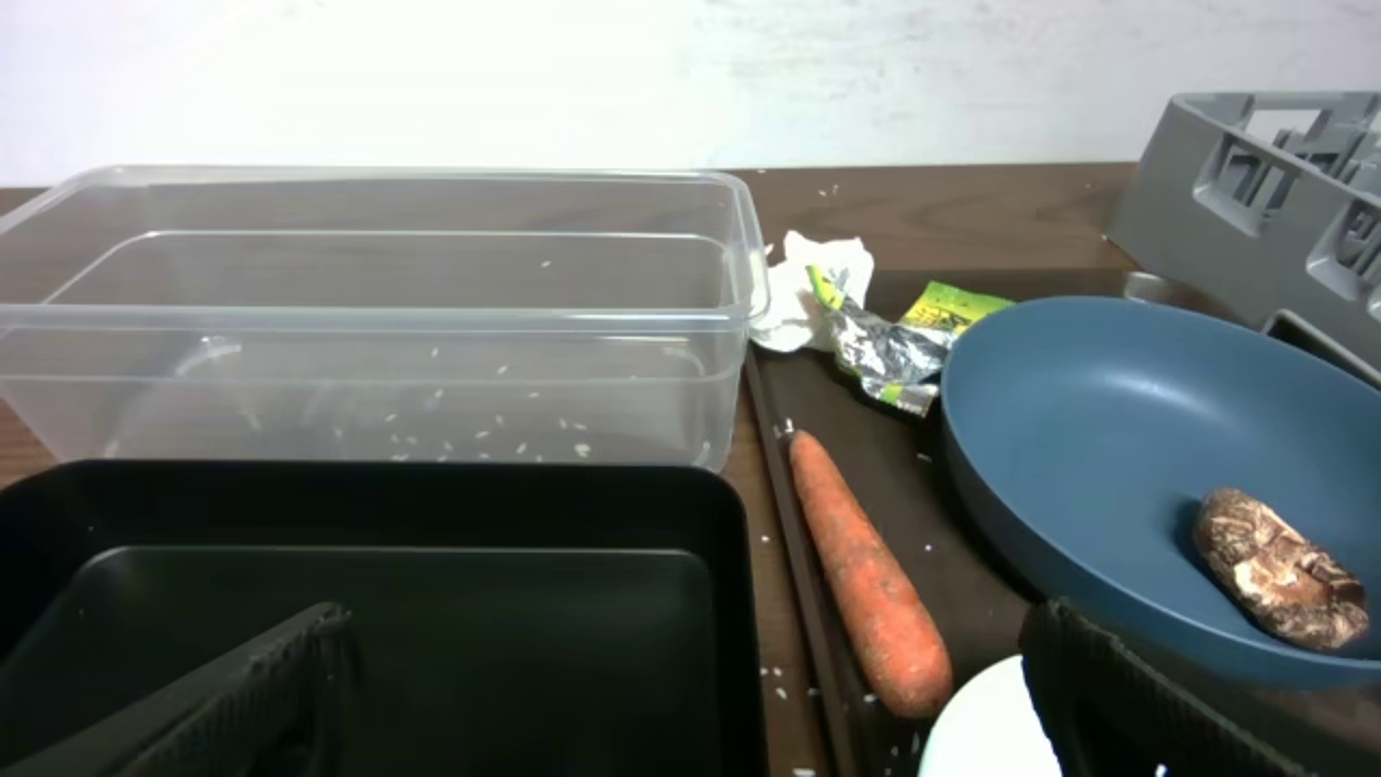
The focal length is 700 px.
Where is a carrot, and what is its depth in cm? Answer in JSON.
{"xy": [894, 635], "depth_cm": 23.2}
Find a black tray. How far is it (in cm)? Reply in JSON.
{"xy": [544, 583], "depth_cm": 27.2}
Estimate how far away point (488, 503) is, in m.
0.274
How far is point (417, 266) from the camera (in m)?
0.375
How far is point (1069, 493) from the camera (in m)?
0.315
